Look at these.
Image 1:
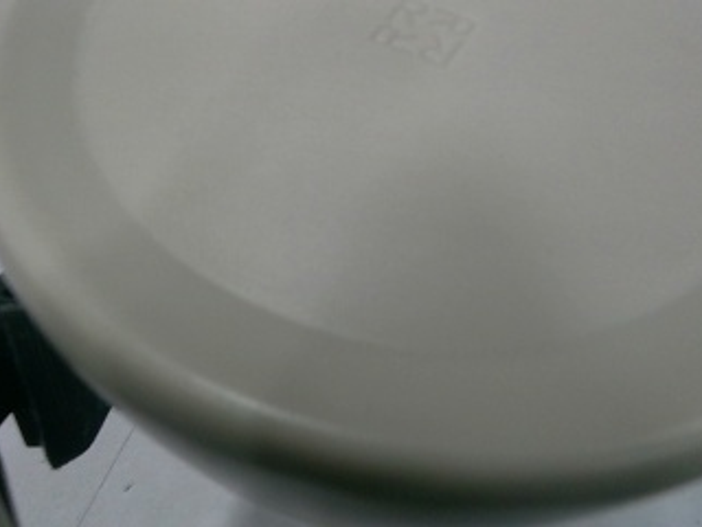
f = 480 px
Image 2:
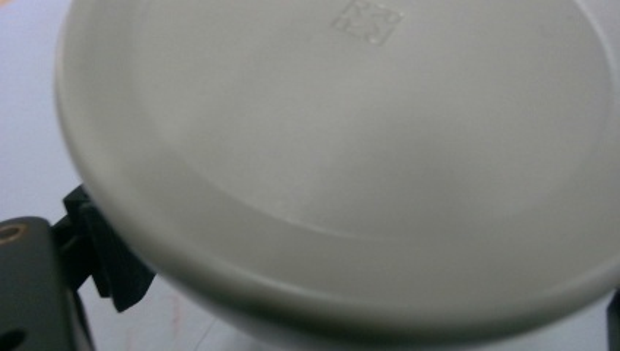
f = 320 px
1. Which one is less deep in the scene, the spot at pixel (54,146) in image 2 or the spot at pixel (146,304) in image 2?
The spot at pixel (146,304) in image 2 is nearer the lens.
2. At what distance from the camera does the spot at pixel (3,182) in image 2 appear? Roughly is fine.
Somewhere near 7 inches.
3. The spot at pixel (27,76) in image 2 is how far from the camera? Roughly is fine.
I'd say 9 inches.
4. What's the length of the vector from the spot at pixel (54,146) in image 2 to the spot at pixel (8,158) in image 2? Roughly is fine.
They're about 1 inch apart.
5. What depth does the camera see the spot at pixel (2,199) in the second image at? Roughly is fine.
7 inches or so.
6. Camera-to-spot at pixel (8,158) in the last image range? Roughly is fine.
Around 8 inches.
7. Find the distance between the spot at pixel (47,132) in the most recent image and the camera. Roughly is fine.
The depth is 8 inches.
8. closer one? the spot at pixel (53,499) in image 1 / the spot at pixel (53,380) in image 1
That would be the spot at pixel (53,380) in image 1.
